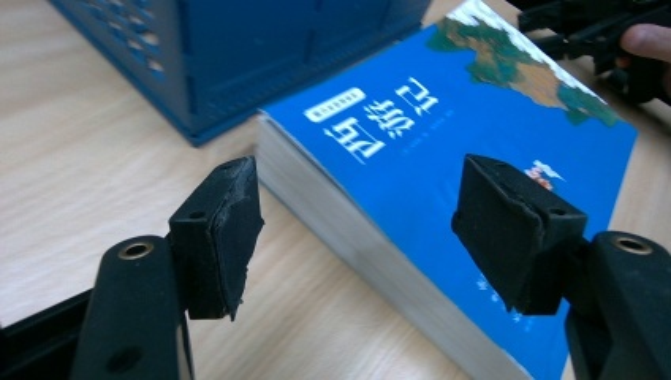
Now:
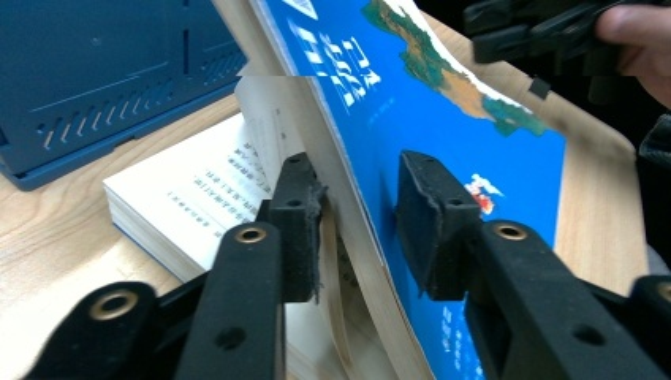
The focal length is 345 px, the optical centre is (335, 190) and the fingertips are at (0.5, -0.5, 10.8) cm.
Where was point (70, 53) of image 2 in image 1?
[240, 49]
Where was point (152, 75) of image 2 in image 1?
[283, 64]
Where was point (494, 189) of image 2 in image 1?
[555, 173]
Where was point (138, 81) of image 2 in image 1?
[273, 70]
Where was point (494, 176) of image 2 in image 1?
[556, 162]
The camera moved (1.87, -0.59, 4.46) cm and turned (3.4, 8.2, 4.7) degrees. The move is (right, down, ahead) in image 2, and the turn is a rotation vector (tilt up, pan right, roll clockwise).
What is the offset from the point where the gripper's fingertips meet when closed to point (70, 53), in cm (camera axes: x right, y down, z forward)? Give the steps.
Match in image 1: (240, 49)
Lens distortion: small
Without the rotation = (240, 49) rotated by (-3.4, -8.2, -4.7) degrees = (176, 76)
Parallax in x = 176 − 70 = 106 px
Pixels from centre = 176 − 335 = -159 px
Depth = (focal length × move right − pixels from centre × move ahead) ÷ parallax = (345 × 1.87 − (-159) × 4.46) ÷ 106 = (645.15 − (-709.14)) ÷ 106 = 1354.29 ÷ 106 = 12.8 cm
Right of the camera ≈ -10.0 cm
Down from the camera ≈ -5.1 cm
From the fingertips = (right, down, depth) − fingertips = (-10.0, -5.1, 12.8) − (0.5, -0.5, 10.8) = (-10.5, -4.6, 2.0) cm
Between the fingers? no
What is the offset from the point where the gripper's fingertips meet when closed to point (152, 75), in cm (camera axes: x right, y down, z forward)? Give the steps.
Match in image 1: (283, 64)
Lens distortion: small
Without the rotation = (283, 64) rotated by (-3.4, -8.2, -4.7) degrees = (223, 90)
Parallax in x = 223 − 152 = 71 px
Pixels from centre = 223 − 335 = -112 px
Depth = (focal length × move right − pixels from centre × move ahead) ÷ parallax = (345 × 1.87 − (-112) × 4.46) ÷ 71 = (645.15 − (-499.52)) ÷ 71 = 1144.67 ÷ 71 = 16.1 cm
Right of the camera = (x − centre x) × depth ÷ focal length = (152 − 335) × 16.1 ÷ 345 = -8.5 cm
Down from the camera = (y − centre y) × depth ÷ focal length = (75 − 190) × 16.1 ÷ 345 = -5.4 cm
From the fingertips = (right, down, depth) − fingertips = (-8.5, -5.4, 16.1) − (0.5, -0.5, 10.8) = (-9.0, -4.9, 5.3) cm
Between the fingers? no
